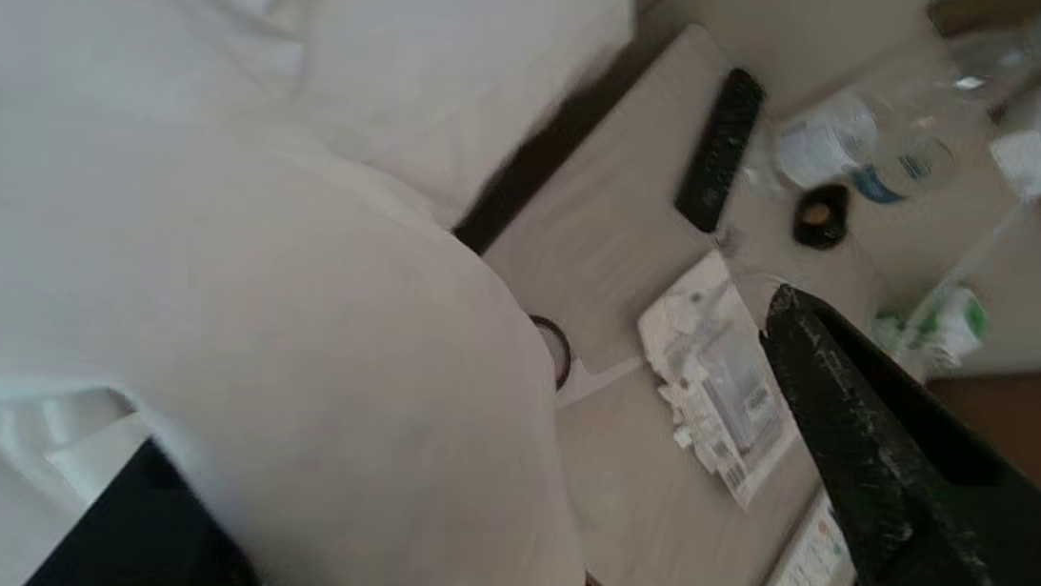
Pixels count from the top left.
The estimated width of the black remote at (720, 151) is 4.3 cm.
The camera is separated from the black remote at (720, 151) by 53.6 cm.
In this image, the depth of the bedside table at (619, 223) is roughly 48.3 cm.
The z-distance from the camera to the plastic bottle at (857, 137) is 49.5 cm.
